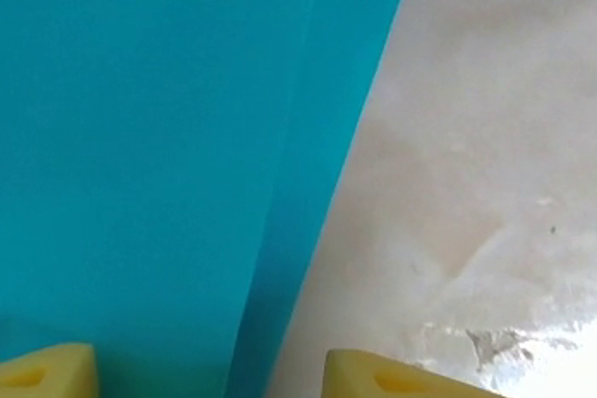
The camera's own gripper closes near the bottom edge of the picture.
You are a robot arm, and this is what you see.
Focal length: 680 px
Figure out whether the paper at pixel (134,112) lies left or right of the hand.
Left.
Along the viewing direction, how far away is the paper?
116 millimetres.
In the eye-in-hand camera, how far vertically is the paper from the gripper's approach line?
Up 24 millimetres.
